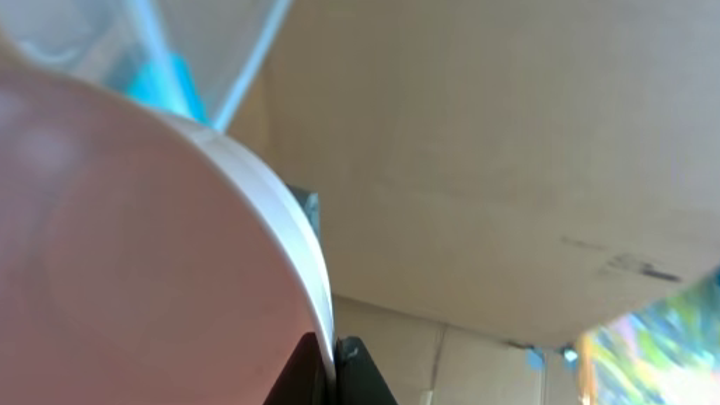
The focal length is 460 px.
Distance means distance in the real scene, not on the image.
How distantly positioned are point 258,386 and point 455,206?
716 millimetres

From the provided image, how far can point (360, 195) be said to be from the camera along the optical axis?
0.856 metres

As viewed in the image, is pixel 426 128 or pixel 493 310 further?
pixel 493 310

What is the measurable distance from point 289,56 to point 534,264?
64.3cm

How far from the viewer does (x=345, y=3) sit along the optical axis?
1.673 feet

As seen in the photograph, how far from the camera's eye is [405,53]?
553 mm

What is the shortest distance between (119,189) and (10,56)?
168 mm

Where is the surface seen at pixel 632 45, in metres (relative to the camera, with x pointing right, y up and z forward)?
(0.283, 0.164, 0.486)

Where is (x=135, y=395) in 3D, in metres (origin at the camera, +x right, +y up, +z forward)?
(-0.066, -0.057, 0.129)

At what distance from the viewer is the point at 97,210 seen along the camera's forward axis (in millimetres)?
120

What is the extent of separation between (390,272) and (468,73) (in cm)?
67.2

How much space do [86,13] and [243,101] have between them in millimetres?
317

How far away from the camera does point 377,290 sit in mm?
1271

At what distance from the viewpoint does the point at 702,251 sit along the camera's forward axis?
2.526 ft

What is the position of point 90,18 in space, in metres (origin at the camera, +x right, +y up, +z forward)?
(-0.167, 0.114, 0.267)

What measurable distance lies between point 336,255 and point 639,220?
0.635 m

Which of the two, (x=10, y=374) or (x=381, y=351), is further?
(x=381, y=351)

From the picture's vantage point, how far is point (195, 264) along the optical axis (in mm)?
127

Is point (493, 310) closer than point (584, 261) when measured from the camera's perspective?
No

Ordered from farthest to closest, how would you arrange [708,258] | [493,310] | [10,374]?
[493,310] > [708,258] > [10,374]

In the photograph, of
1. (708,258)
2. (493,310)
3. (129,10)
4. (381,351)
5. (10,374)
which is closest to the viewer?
(10,374)

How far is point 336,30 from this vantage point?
545 mm

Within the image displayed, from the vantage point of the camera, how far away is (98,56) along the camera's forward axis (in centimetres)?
28.4
